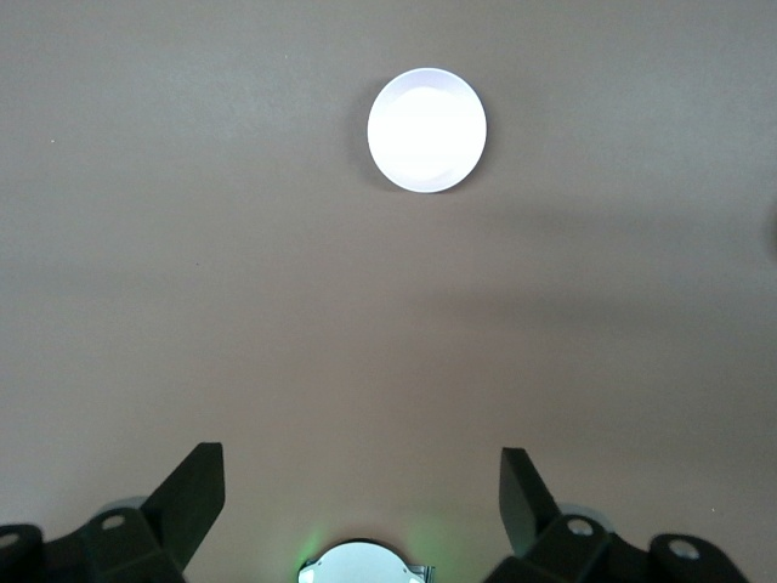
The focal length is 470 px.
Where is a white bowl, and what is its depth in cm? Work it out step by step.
Location: (426, 129)
Edge pixels: (426, 68), (426, 193)
Span in pixels = 193 − 68 = 125 px
Physical span ≈ 12.4 cm
Distance from the camera = focal length × physical span ÷ span in pixels = 470 × 12.4 ÷ 125 = 46.6 cm
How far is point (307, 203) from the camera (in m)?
0.55
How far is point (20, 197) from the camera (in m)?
0.56
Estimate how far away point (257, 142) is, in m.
0.53
